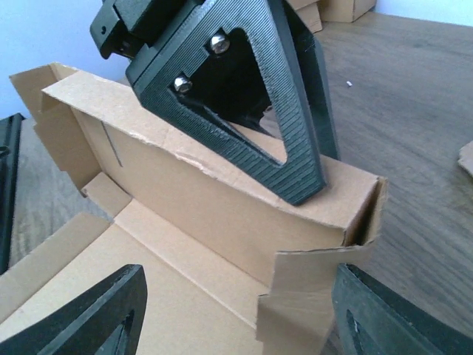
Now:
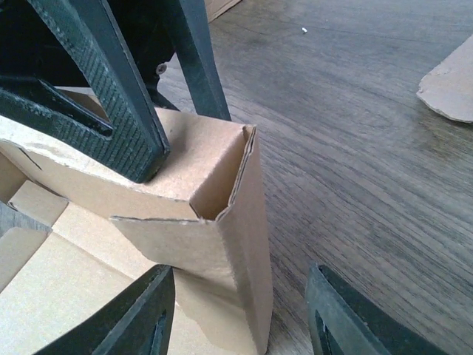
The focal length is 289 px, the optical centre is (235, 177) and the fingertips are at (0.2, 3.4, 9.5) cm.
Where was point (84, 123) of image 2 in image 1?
[257, 151]
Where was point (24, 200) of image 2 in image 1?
[96, 189]
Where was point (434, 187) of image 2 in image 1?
[472, 245]
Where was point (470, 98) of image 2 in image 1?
out of view
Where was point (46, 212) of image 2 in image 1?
[112, 204]
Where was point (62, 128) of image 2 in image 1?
[233, 150]
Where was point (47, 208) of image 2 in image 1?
[113, 200]
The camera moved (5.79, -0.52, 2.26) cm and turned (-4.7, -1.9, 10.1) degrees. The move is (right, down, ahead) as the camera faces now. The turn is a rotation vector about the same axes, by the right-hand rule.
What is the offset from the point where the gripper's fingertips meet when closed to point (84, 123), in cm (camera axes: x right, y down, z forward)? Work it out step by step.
Same point in image 1: (257, 151)
Lens distortion: small
Corrected for the turn = (257, 151) rotated by (4.7, 1.9, -10.1) degrees = (260, 123)
Parallax in x = 260 − 84 = 176 px
Pixels from centre = 260 − 235 = 25 px
Depth = (focal length × move right − pixels from centre × move ahead) ÷ parallax = (289 × 5.79 − 25 × 2.26) ÷ 176 = (1673.31 − 56.5) ÷ 176 = 1616.81 ÷ 176 = 9.2 cm
Right of the camera = (x − centre x) × depth ÷ focal length = (84 − 235) × 9.2 ÷ 289 = -4.8 cm
Down from the camera = (y − centre y) × depth ÷ focal length = (123 − 177) × 9.2 ÷ 289 = -1.7 cm
From the fingertips = (right, down, depth) − fingertips = (-4.8, -1.7, 9.2) − (0.2, 3.4, 9.5) = (-5.0, -5.1, -0.3) cm
Is that point where the fingertips would close? no
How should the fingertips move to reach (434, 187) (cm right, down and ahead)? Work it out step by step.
Same point in image 1: (472, 245)
Lens distortion: small
Corrected for the turn = (472, 245) rotated by (4.7, 1.9, -10.1) degrees = (492, 178)
Parallax in x = 492 − 434 = 58 px
Pixels from centre = 492 − 235 = 257 px
Depth = (focal length × move right − pixels from centre × move ahead) ÷ parallax = (289 × 5.79 − 257 × 2.26) ÷ 58 = (1673.31 − 580.82) ÷ 58 = 1092.49 ÷ 58 = 18.8 cm
Right of the camera ≈ 13.2 cm
Down from the camera ≈ 0.7 cm
From the fingertips = (right, down, depth) − fingertips = (13.2, 0.7, 18.8) − (0.2, 3.4, 9.5) = (13.0, -2.7, 9.3) cm
Is that point where the fingertips would close? no
